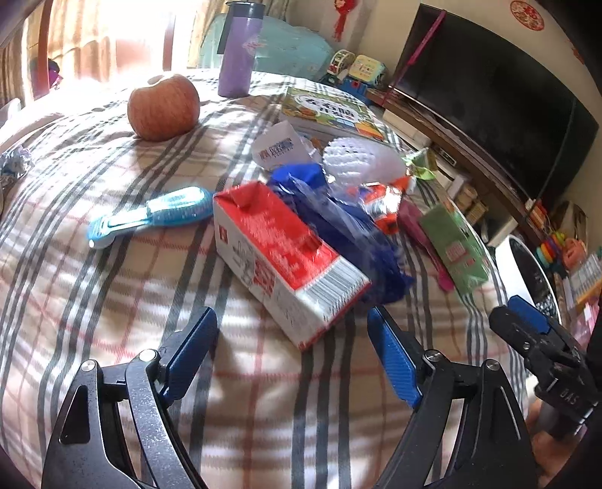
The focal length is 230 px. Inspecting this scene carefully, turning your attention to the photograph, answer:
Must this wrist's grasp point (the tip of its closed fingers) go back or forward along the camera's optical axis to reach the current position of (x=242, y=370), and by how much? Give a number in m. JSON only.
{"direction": "back", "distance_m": 0.024}

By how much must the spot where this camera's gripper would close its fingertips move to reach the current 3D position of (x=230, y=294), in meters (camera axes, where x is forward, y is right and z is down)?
(0.004, -0.035, -0.007)

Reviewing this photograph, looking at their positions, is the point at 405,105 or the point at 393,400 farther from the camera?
the point at 405,105

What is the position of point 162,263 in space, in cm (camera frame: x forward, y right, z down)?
(13.6, -8.3, 1.0)

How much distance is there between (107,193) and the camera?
0.504ft

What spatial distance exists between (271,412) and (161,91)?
0.301 m

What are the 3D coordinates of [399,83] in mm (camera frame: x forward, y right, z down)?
(1059, 682, -1021)

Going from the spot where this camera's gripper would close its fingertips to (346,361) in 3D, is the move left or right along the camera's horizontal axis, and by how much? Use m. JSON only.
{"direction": "right", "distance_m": 0.033}

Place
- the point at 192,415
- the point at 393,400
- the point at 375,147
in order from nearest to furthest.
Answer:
the point at 192,415 → the point at 393,400 → the point at 375,147

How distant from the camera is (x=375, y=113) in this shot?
1.168 metres

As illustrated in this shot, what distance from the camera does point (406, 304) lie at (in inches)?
6.01

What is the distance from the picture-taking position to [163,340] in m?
0.107

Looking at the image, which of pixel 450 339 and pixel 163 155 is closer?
pixel 450 339

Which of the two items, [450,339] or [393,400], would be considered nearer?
[393,400]

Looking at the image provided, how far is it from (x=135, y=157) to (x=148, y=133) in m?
0.037

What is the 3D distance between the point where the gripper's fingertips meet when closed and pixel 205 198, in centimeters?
9.4

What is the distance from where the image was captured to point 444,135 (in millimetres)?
894

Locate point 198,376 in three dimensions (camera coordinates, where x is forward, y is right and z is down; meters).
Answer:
(0.099, -0.047, 0.066)

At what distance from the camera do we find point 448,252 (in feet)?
0.567

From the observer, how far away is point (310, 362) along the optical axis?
11.7 cm

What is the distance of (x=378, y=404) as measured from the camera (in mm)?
108

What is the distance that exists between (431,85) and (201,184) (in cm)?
148.1

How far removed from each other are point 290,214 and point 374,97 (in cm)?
138.9

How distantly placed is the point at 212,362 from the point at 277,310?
4.5cm

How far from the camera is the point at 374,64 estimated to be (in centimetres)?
108.5

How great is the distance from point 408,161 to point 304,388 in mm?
297

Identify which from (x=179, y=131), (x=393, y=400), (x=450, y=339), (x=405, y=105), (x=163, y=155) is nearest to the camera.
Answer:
(x=393, y=400)
